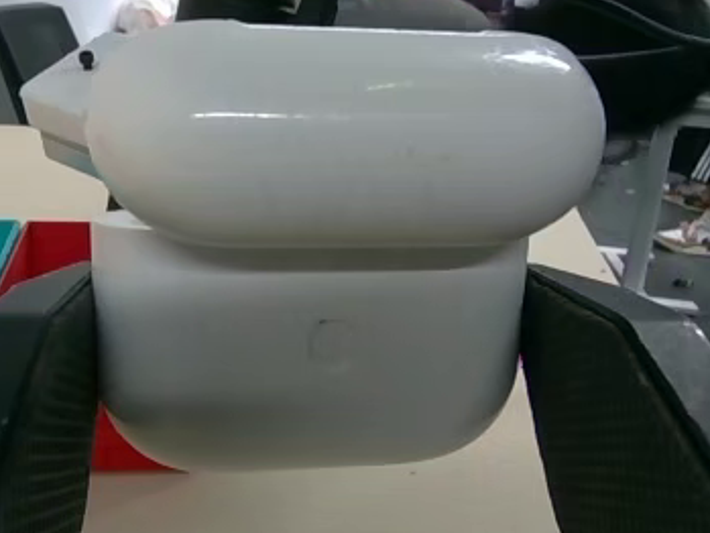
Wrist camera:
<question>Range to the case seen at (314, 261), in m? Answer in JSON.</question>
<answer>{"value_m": 0.085}</answer>
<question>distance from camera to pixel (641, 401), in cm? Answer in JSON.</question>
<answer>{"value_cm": 7.3}</answer>
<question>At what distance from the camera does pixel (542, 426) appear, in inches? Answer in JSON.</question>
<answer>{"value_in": 3.8}</answer>
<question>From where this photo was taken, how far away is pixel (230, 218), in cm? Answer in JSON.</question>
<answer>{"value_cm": 7.8}</answer>
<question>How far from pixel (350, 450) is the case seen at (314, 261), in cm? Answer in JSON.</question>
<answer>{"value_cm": 2.3}</answer>
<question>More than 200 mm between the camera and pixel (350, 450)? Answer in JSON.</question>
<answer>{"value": false}</answer>
